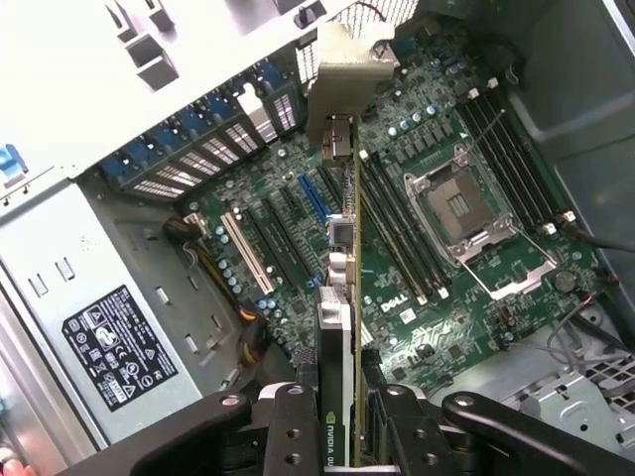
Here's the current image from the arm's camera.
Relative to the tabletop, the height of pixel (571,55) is 4.2 in.
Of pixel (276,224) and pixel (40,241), pixel (276,224) is lower.
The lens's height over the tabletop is 15.6 in.
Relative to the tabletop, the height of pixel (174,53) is 0.0 in.
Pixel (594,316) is 0.0 in above the tabletop.
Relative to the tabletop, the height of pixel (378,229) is 0.8 in.
